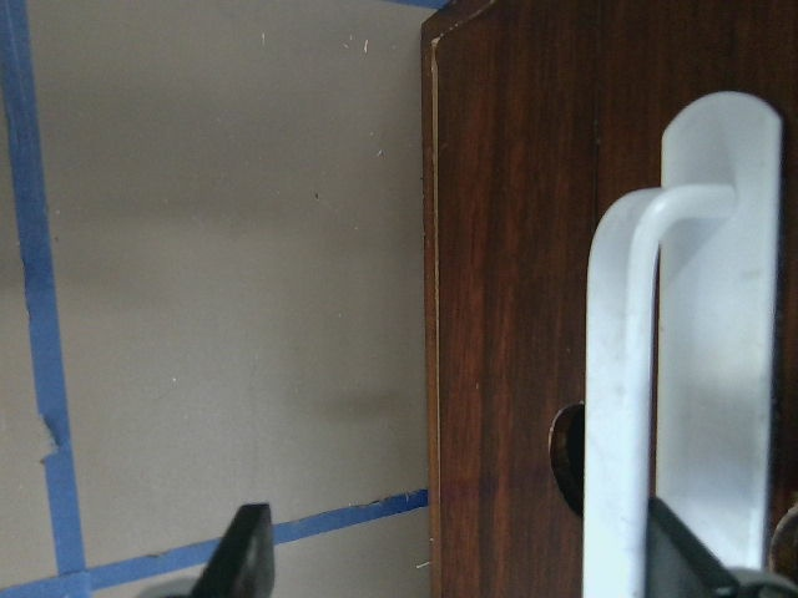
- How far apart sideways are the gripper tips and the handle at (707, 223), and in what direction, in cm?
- Just about 6cm right.
